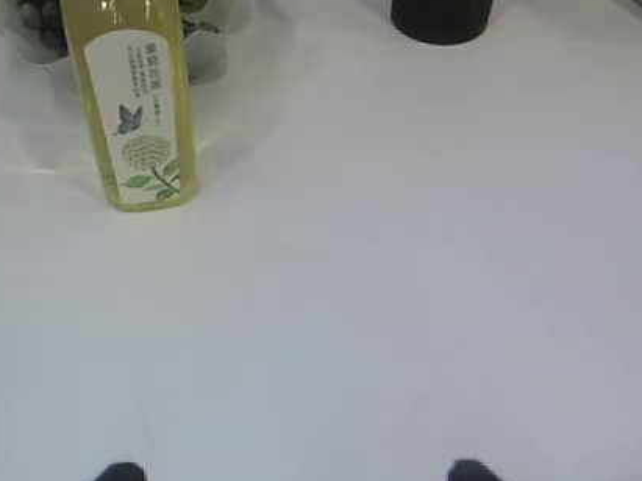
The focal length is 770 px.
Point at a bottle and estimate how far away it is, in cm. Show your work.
Location: (117, 5)
Edge pixels: (80, 92), (186, 74)
Size in the image = sqrt((186 - 80)**2 + (92 - 74)**2) = 108 px
Actual size ~ 5.9 cm
Distance = focal length * actual size / size in the image = 770 * 5.9 / 108 = 42.1 cm
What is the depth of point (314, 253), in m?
0.469
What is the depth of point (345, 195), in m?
0.500
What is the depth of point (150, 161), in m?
0.462
